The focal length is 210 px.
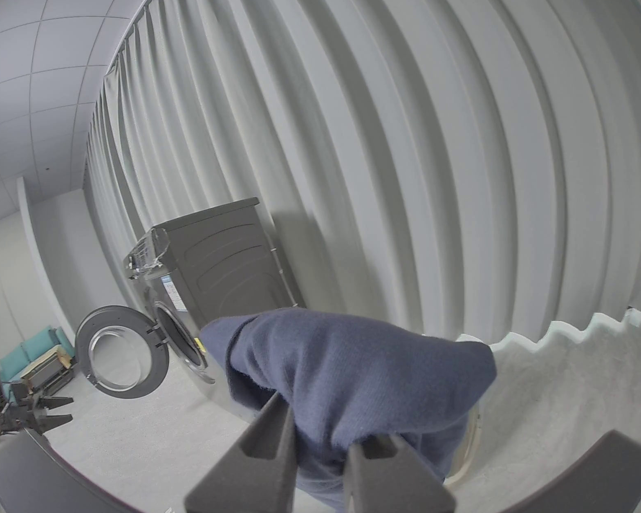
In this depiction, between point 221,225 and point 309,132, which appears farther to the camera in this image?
point 309,132

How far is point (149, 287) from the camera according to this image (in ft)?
2.121

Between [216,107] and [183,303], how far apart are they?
970 mm

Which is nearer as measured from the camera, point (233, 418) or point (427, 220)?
point (427, 220)

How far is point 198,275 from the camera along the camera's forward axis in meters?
0.544

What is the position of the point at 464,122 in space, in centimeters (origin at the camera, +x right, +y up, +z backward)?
(44.9, 42.4, -52.3)

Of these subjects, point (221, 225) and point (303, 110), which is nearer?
point (221, 225)

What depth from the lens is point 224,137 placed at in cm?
91.5

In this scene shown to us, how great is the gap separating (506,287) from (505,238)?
0.191m

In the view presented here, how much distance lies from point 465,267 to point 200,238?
36.36 inches

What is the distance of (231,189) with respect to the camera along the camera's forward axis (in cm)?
100.3

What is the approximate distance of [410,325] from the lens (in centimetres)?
86.6

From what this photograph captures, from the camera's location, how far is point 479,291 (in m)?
0.698

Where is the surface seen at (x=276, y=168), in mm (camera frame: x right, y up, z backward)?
(-192, 391, -891)

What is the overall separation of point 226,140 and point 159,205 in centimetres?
88.0

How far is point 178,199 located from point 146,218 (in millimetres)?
544

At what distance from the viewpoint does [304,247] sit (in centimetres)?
98.1

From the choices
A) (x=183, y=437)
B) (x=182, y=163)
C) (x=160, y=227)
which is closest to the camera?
(x=160, y=227)

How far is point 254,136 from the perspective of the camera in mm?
838

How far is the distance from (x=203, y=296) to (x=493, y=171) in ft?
3.137

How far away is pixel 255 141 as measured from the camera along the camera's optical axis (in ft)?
2.774

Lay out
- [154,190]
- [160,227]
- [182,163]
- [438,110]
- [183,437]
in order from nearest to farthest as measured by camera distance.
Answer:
[160,227] → [438,110] → [183,437] → [182,163] → [154,190]

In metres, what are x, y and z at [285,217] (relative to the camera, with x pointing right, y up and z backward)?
(-0.158, 0.177, -0.940)
